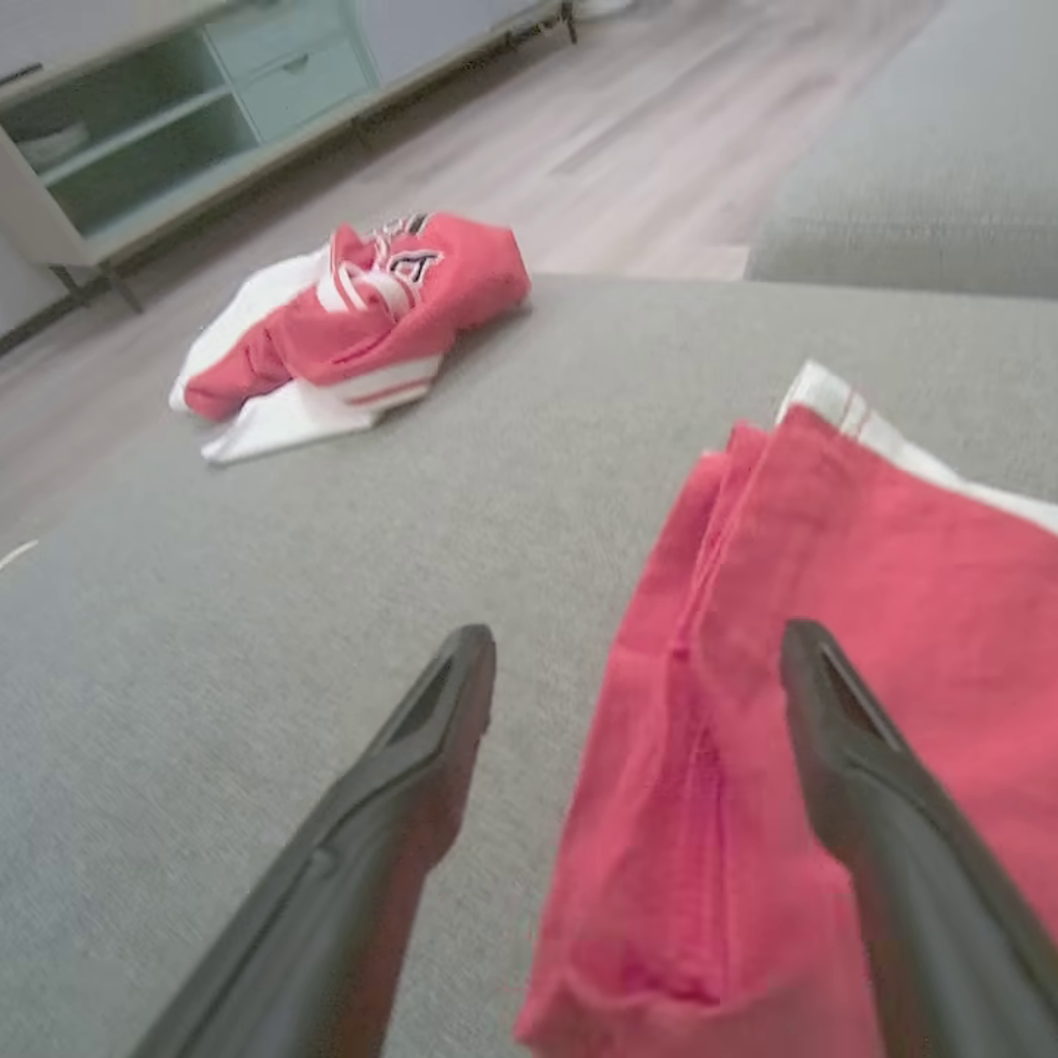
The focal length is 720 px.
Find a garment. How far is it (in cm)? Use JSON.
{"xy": [315, 354], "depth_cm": 34.8}
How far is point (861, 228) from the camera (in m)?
0.485
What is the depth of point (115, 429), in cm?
138.5
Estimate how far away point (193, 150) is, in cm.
189.7
